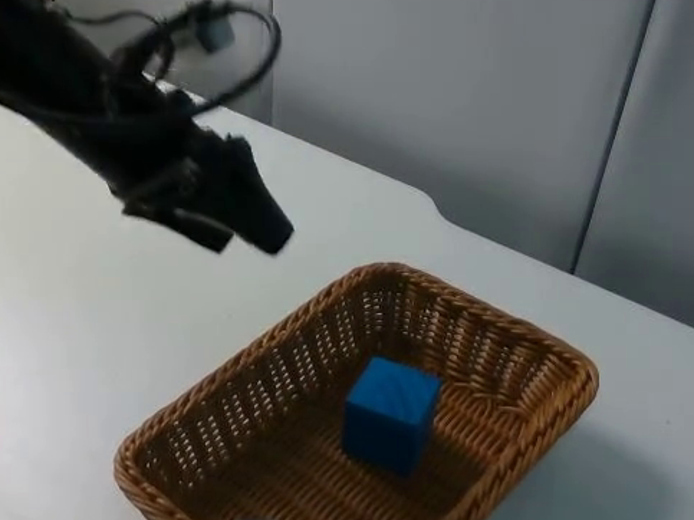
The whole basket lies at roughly 0.59 m from the camera.
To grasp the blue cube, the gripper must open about 0.06 m.
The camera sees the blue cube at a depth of 0.57 m.
